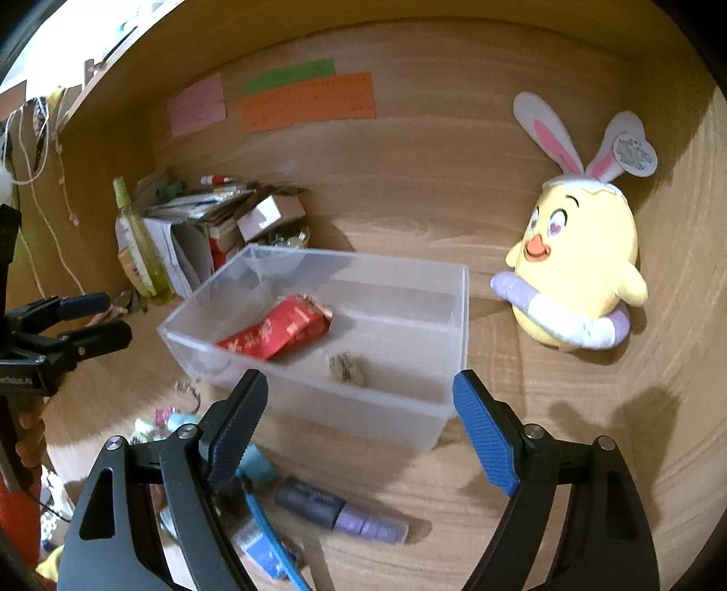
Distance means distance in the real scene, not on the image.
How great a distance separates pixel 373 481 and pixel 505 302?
10.44 inches

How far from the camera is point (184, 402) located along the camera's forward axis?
23.8 cm

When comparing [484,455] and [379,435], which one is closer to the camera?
[484,455]

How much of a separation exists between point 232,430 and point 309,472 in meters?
0.145

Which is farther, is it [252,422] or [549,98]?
[549,98]

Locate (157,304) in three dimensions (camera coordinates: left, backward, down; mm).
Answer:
(332, -379, 5)

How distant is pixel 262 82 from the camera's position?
0.293m

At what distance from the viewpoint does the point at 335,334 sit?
30.6 cm

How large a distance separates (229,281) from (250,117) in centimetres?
25.5

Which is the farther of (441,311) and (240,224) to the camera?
(240,224)

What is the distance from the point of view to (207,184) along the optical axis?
413 millimetres

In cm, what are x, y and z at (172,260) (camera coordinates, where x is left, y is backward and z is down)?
(25.7, -32.5, -5.8)

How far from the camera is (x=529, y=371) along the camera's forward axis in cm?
23.9

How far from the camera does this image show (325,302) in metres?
0.344

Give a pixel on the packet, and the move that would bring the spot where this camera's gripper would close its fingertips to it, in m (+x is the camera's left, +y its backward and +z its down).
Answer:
(277, 332), offset (0.084, -0.151, -0.005)

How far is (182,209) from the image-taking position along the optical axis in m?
0.319

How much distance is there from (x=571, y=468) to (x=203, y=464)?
105 mm

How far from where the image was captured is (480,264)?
370mm

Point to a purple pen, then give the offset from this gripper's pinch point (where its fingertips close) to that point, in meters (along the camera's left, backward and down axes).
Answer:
(341, 516), offset (0.012, -0.010, 0.099)
